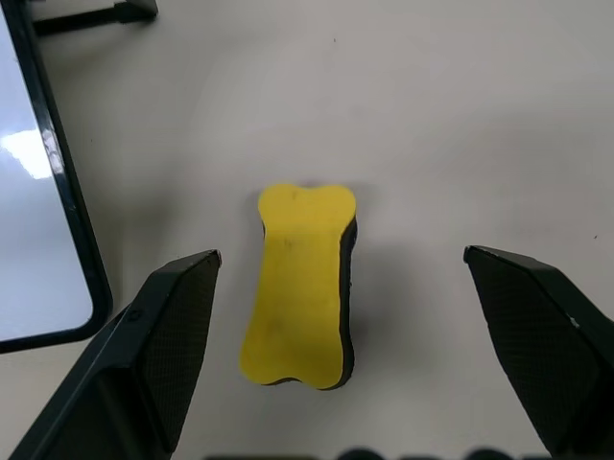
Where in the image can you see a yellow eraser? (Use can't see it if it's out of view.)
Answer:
column 298, row 287
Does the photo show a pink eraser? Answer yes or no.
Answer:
No.
